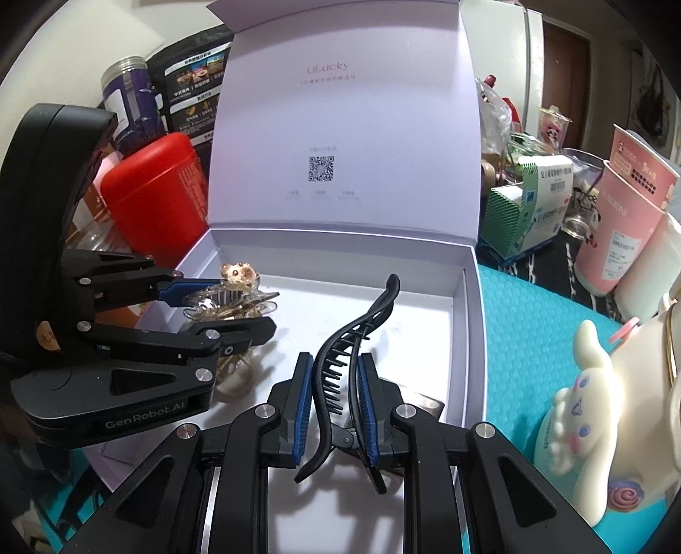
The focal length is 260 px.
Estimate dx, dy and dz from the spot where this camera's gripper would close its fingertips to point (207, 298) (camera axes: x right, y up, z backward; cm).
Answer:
(-7.6, 3.2, -1.0)

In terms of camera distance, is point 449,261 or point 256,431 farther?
point 449,261

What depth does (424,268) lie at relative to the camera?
7.13 inches

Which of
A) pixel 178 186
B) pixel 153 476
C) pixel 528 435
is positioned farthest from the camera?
pixel 178 186

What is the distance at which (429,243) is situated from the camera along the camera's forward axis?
0.539ft

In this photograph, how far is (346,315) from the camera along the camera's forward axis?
0.200m

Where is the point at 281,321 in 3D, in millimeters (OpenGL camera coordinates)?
(-43, -24, -204)

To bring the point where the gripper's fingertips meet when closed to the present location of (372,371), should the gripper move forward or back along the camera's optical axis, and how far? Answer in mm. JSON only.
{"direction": "back", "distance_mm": 32}

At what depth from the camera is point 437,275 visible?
182 millimetres

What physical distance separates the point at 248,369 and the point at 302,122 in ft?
0.604

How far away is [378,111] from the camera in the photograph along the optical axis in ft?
0.489

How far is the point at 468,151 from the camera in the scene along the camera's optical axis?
0.138m

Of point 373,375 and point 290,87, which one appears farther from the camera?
point 290,87

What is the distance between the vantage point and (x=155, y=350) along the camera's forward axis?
0.085m

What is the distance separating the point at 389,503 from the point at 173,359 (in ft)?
0.445

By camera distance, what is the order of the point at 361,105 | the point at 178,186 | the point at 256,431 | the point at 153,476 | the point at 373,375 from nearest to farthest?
the point at 153,476
the point at 256,431
the point at 373,375
the point at 361,105
the point at 178,186

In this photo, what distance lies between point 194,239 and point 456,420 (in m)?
0.242

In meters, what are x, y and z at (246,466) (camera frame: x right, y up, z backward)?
(-0.022, -0.044, -0.051)

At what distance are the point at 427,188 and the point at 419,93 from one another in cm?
7.2

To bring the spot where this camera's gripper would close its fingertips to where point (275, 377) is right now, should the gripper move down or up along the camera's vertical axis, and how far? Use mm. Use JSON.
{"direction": "down", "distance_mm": 24}

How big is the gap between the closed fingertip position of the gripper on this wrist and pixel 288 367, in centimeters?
6.2

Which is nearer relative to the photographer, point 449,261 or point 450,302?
point 449,261

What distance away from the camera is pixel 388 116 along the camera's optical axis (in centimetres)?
14.8

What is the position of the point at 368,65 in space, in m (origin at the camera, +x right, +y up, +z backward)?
(0.025, 0.166, -0.140)

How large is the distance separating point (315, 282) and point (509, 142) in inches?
11.18

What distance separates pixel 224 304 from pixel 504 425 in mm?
191

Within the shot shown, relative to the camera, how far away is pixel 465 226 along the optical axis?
153 mm
